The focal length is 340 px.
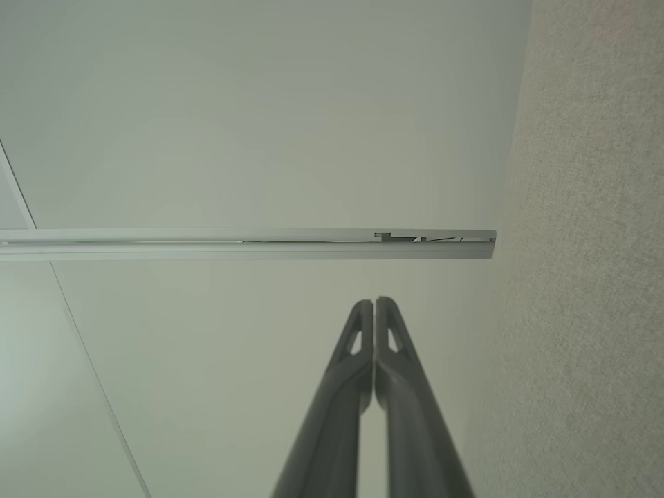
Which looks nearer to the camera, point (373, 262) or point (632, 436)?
point (632, 436)

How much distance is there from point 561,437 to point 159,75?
2.610ft

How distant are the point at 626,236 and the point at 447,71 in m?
0.545

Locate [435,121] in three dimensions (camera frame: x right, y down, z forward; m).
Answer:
(0.193, -0.238, 0.639)

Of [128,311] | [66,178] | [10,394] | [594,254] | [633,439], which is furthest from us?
[10,394]

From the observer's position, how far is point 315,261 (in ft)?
2.518

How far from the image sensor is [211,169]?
72.2cm

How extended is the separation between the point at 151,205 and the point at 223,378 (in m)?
0.462

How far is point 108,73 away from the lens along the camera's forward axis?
2.242 feet

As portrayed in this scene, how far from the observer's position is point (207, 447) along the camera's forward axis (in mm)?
1003

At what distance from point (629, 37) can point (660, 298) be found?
0.457ft

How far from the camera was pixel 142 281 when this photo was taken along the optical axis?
83.3 centimetres

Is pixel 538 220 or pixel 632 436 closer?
pixel 632 436

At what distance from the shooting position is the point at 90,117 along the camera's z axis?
0.716 metres

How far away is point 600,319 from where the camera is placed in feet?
0.576

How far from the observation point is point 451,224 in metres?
0.703

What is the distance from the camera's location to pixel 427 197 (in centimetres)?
69.0

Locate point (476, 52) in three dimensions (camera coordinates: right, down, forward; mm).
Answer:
(252, -343, 594)

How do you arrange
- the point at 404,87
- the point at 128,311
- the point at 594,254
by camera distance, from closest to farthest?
the point at 594,254 < the point at 404,87 < the point at 128,311

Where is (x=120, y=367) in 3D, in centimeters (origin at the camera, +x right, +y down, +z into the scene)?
(-55.4, 31.3, 92.8)

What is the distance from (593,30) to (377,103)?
465 mm

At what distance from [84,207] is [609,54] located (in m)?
0.908

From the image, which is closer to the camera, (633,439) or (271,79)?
(633,439)
